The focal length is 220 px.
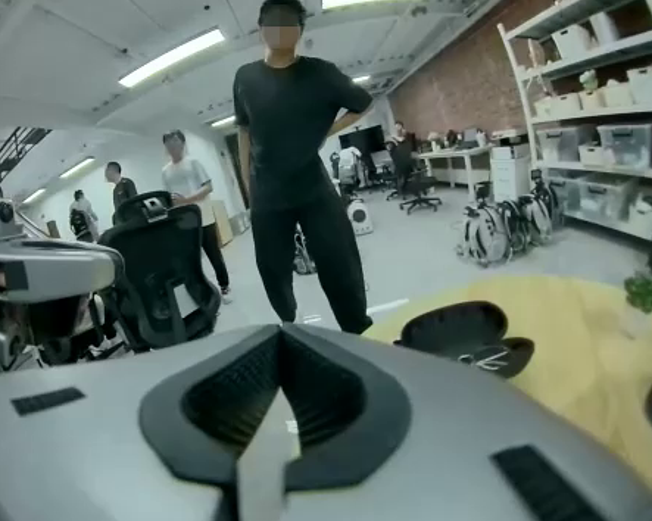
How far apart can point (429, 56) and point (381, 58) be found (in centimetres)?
93.2

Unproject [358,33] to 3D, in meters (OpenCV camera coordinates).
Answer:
(0.672, -3.239, 2.271)

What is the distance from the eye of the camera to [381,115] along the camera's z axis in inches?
194.46

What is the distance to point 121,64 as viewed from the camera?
3.791 ft

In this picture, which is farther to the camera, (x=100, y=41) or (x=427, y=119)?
(x=427, y=119)

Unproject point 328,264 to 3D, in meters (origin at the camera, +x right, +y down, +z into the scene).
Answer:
(0.014, 0.018, 1.056)

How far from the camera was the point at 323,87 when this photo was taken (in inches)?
29.76

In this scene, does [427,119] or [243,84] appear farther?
[427,119]

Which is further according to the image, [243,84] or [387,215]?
[387,215]

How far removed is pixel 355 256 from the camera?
1.087m

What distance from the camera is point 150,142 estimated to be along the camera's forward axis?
9.129ft

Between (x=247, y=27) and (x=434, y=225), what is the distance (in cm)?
322.1

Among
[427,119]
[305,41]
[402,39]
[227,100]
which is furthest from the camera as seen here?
[427,119]

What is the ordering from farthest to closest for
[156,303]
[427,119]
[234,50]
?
[427,119]
[234,50]
[156,303]

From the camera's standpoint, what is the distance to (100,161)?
101.98 inches

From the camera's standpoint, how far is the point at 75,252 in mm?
90

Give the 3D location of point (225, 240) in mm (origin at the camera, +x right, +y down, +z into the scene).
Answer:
(-1956, -348, 4076)

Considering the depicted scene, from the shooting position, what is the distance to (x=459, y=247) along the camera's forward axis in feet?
6.216

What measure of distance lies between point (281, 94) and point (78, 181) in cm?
516.3

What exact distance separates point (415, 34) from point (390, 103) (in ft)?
7.782

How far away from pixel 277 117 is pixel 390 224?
8.217 feet

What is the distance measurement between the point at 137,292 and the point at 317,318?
1.151 meters

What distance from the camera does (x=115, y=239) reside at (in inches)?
26.04
